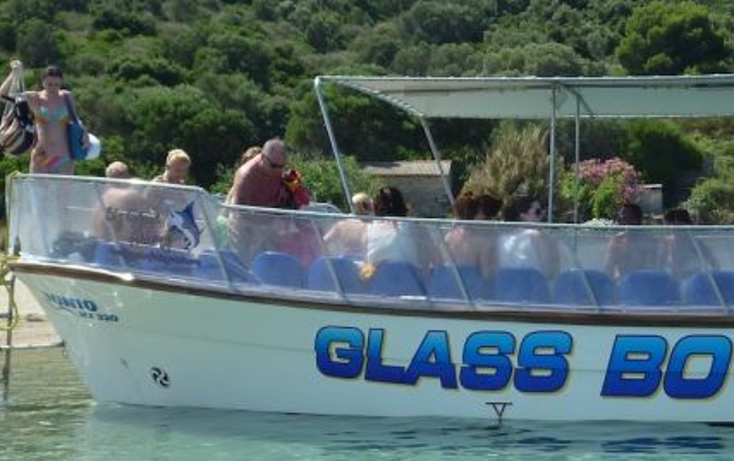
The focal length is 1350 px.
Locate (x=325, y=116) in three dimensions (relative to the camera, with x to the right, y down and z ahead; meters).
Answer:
(-0.36, -1.00, 11.95)

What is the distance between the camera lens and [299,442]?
33.9 ft

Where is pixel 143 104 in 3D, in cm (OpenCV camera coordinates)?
(-633, -358, 3920)

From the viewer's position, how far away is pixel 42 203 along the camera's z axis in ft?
39.3

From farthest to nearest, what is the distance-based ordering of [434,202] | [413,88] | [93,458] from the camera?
[434,202] → [413,88] → [93,458]

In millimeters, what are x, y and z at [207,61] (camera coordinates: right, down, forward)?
(-5867, -6233, 50778)

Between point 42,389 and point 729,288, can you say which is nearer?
point 729,288

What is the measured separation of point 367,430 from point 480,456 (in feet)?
4.10

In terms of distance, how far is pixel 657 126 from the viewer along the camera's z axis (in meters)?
33.3

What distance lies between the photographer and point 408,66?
53.1 metres

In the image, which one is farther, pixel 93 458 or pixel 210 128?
pixel 210 128

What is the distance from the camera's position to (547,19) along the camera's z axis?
64134 millimetres

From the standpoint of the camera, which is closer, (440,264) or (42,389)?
(440,264)

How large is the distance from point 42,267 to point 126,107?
94.5ft

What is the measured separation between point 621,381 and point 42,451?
451cm

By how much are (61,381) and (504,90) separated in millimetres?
6820

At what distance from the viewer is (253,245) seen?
440 inches

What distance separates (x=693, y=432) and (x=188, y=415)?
13.9 ft

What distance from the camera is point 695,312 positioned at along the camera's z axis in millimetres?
10375

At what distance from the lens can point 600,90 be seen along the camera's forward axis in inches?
454

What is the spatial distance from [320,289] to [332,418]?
108 cm

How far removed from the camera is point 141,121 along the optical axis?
3873 cm

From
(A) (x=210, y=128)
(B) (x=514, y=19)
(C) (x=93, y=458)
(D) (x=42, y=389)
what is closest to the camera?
(C) (x=93, y=458)
